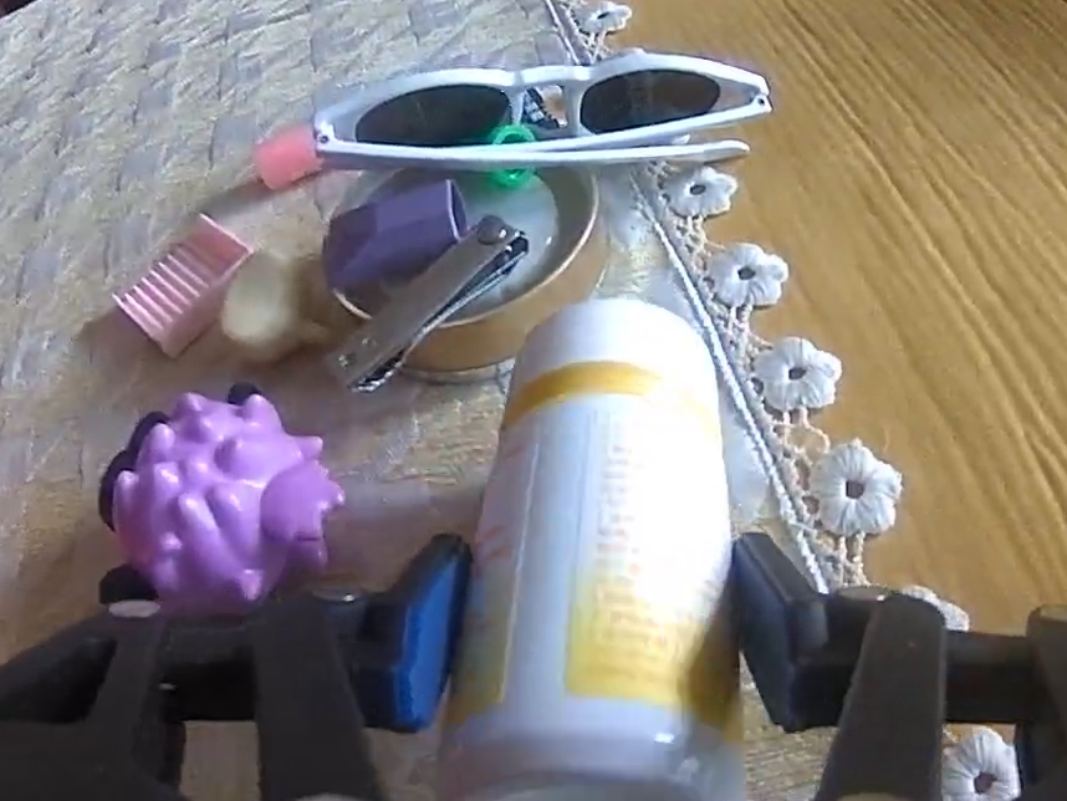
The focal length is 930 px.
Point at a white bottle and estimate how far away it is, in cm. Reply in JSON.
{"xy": [593, 687], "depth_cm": 10.0}
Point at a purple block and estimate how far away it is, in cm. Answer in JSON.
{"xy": [399, 233], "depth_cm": 22.4}
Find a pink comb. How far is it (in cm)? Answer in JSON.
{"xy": [178, 294], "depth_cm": 27.3}
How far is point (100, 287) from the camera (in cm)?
29.0
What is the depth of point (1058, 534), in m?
0.182
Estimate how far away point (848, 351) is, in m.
0.222
